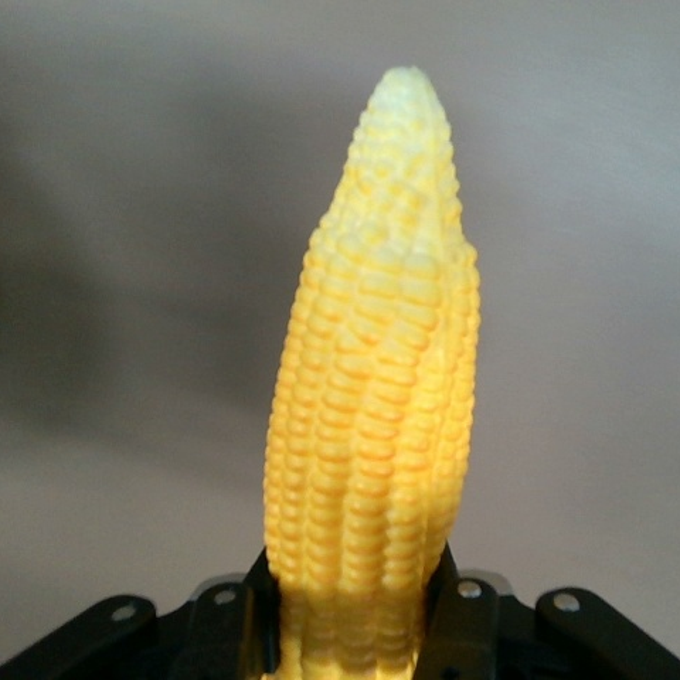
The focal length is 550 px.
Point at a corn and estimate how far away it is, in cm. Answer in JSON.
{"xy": [370, 424], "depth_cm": 10.9}
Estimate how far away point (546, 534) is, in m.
0.378
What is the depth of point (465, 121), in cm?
28.5
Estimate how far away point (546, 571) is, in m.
0.390
